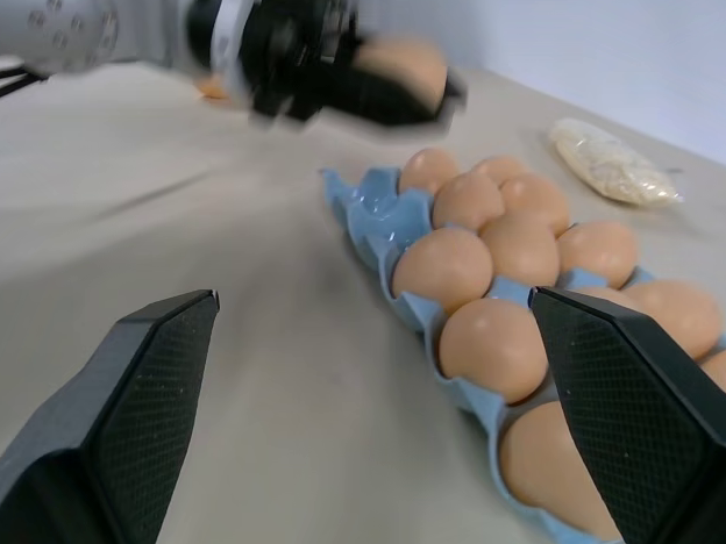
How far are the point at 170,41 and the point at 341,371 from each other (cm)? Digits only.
18.0
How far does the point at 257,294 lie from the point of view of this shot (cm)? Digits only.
23.5
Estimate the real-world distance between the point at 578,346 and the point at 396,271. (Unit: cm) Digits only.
14.4
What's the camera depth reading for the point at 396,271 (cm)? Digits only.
22.6
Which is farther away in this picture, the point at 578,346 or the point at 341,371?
point at 341,371
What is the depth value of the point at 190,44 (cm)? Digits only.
21.6
